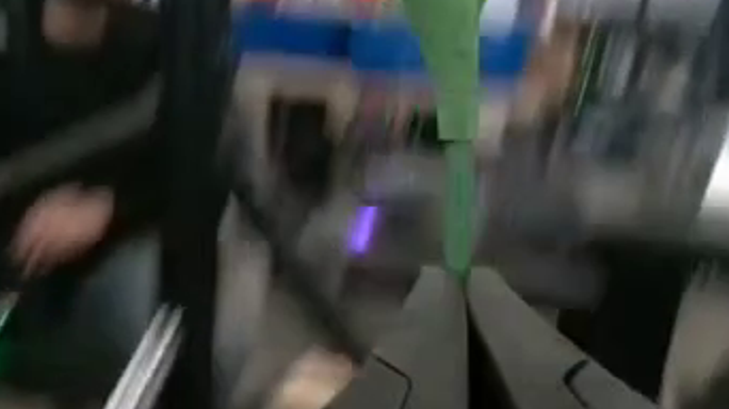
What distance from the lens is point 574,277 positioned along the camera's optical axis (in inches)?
30.06

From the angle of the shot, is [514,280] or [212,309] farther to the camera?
[514,280]

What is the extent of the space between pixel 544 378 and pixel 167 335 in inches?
16.59

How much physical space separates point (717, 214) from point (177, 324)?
0.621 meters

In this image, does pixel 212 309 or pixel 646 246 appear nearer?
pixel 212 309

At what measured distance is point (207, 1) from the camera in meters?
0.402

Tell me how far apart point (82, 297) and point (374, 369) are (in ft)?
1.940

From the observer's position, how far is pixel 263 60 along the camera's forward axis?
82.83 inches

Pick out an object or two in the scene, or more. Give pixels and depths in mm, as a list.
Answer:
- green tulip stem [448,33]: 100 mm

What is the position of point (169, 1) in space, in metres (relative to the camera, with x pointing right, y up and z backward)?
(-0.113, 0.119, -0.400)

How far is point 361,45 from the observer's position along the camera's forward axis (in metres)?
2.069

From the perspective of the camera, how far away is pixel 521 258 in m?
0.785

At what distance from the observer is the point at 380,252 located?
814 millimetres

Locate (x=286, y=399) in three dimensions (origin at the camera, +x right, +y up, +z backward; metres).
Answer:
(-0.059, -0.150, -0.540)

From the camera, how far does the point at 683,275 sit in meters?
0.727

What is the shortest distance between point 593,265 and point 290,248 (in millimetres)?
437

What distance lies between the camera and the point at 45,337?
615 millimetres
